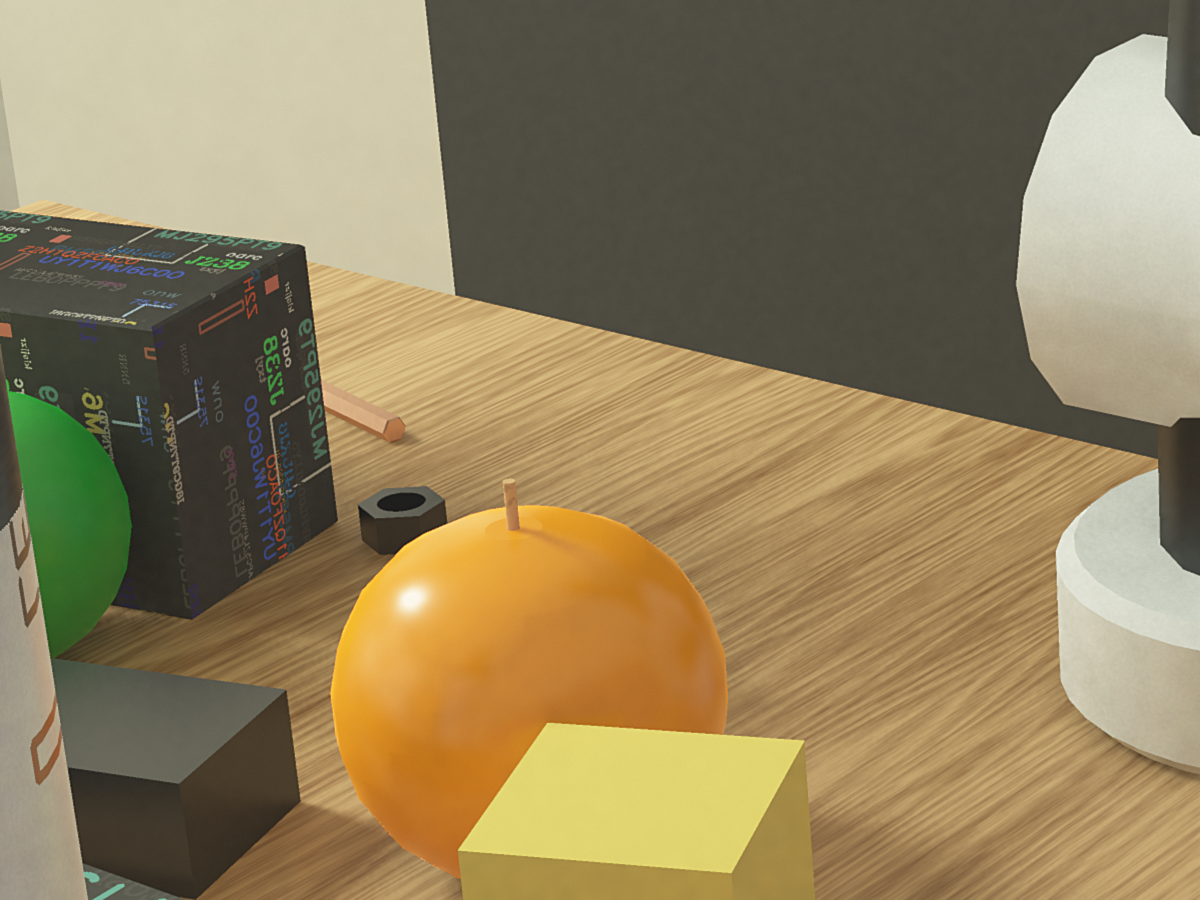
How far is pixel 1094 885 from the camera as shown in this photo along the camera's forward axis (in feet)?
2.23

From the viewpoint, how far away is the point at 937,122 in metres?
1.15

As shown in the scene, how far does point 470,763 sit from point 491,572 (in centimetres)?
3.8

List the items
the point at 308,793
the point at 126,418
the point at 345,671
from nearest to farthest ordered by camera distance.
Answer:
the point at 345,671, the point at 308,793, the point at 126,418

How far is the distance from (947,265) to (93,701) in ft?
1.65

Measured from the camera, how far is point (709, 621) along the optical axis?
2.257 ft

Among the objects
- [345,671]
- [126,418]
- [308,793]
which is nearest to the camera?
[345,671]

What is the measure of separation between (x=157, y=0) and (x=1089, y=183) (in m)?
2.52

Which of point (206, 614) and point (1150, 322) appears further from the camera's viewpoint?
point (206, 614)

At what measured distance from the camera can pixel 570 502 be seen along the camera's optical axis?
0.88 metres

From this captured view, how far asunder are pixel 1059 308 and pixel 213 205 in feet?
8.38

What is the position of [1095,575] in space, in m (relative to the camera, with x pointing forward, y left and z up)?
(0.732, -0.105, -0.027)

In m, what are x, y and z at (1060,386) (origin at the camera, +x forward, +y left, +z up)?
(0.734, -0.098, 0.014)

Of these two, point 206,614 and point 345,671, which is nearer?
point 345,671

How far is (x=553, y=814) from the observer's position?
619mm

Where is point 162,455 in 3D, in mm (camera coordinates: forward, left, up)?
(818, 104, -1)

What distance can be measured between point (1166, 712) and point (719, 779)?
0.13 m

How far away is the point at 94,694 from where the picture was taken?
29.00 inches

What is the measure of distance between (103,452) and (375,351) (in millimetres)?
202

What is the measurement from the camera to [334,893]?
702 millimetres

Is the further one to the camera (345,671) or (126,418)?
(126,418)

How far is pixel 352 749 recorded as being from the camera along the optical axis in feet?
2.23

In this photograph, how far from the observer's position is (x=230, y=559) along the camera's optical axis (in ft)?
2.77
